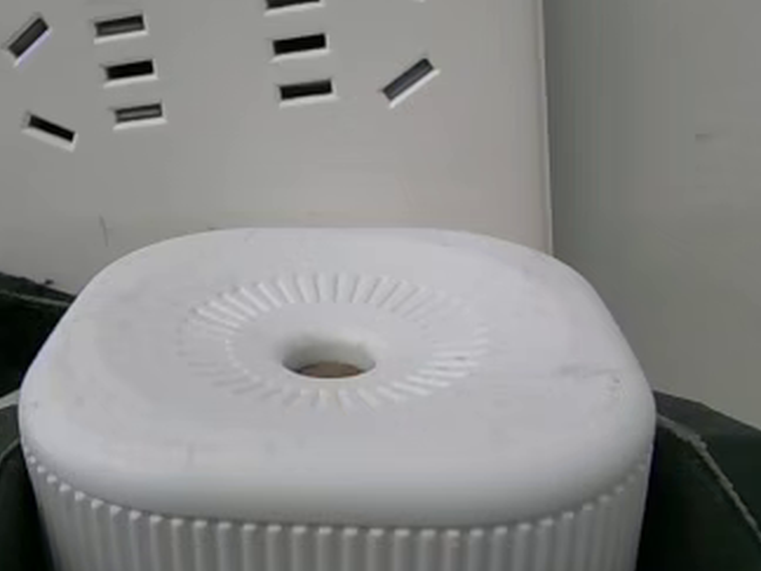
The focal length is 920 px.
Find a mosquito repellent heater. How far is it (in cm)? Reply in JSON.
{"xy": [332, 511], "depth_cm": 6.6}
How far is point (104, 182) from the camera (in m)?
0.13
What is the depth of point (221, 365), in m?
0.08
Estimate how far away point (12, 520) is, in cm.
7.6
